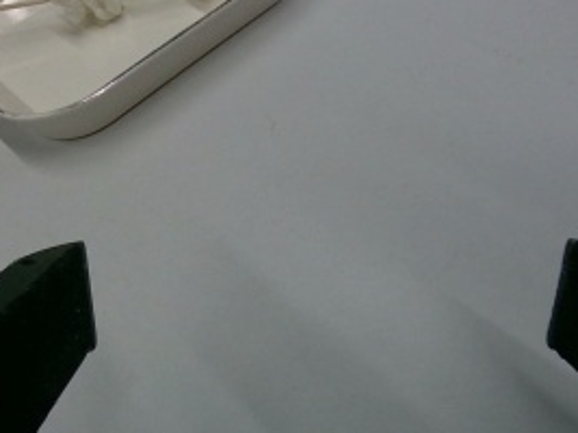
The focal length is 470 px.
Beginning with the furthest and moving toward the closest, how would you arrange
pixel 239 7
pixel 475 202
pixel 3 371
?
pixel 239 7 > pixel 475 202 > pixel 3 371

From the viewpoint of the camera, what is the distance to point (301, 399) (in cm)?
11.2

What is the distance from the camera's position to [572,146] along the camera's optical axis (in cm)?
14.5

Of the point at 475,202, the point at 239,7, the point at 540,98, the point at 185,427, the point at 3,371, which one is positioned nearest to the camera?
the point at 3,371

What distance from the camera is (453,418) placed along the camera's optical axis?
105 mm

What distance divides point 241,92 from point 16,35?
5.20 inches

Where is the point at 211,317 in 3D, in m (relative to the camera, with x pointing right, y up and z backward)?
(-0.021, -0.027, -0.127)

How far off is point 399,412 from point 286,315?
0.036 meters

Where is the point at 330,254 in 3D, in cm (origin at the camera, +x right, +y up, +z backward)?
(1.2, -1.1, -13.4)

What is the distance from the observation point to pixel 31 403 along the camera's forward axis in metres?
0.067

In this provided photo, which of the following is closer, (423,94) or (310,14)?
(423,94)

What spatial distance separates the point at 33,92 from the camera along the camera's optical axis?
19.7 cm

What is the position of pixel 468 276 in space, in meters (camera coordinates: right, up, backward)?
(0.047, -0.016, -0.124)

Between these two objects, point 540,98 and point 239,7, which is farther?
point 239,7

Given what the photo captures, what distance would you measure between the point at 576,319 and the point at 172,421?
9.0 centimetres

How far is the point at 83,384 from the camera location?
121mm

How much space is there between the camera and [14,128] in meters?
0.188

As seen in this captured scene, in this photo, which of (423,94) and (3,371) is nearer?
(3,371)

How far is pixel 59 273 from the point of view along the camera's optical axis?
77mm

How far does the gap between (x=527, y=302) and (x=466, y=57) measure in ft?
0.321

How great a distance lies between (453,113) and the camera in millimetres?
160

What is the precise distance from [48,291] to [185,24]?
0.168 meters

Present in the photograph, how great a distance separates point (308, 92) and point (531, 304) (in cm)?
10.4
